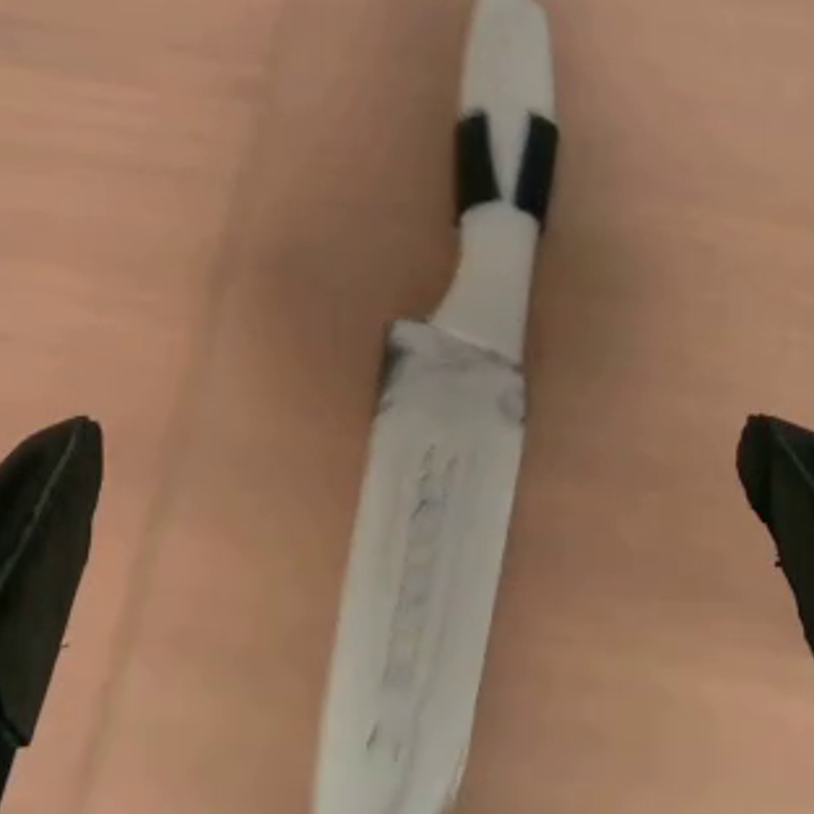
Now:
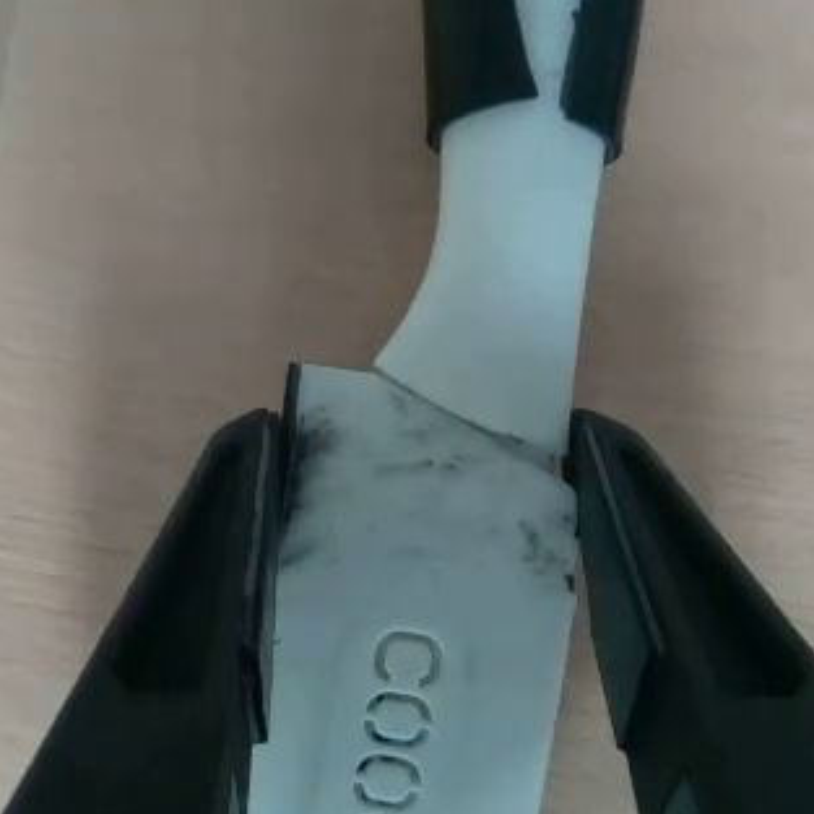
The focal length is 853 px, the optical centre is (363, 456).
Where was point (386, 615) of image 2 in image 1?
[428, 437]
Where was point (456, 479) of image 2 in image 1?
[469, 372]
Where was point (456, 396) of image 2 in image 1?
[471, 331]
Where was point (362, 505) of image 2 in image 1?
[421, 382]
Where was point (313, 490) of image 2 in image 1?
[395, 376]
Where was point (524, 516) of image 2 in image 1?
[498, 390]
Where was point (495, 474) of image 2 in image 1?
[490, 371]
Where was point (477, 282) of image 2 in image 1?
[484, 275]
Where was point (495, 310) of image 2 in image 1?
[492, 288]
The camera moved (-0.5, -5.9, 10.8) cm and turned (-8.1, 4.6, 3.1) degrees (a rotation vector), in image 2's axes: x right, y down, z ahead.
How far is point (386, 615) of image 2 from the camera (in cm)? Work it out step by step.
Same point in image 1: (428, 437)
Lens distortion: small
With the camera's turn undone = (428, 437) rotated by (8.1, -4.6, -3.1) degrees = (355, 314)
Disparity in y = 314 − 615 = -301 px
Pixels from centre = 314 − 456 = -142 px
Depth = (focal length × move down − pixels from centre × move ahead) ÷ disparity = (853 × (-5.9) − (-142) × 10.8) ÷ (-301) = (-5032.7 − (-1533.6)) ÷ (-301) = -3499.1 ÷ (-301) = 11.6 cm
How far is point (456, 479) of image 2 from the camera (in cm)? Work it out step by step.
Same point in image 1: (469, 372)
Lens distortion: small
With the camera's turn undone = (469, 372) rotated by (8.1, -4.6, -3.1) degrees = (394, 245)
Disparity in y = 245 − 479 = -234 px
Pixels from centre = 245 − 456 = -211 px
Depth = (focal length × move down − pixels from centre × move ahead) ÷ disparity = (853 × (-5.9) − (-211) × 10.8) ÷ (-234) = (-5032.7 − (-2278.8)) ÷ (-234) = -2753.9 ÷ (-234) = 11.8 cm
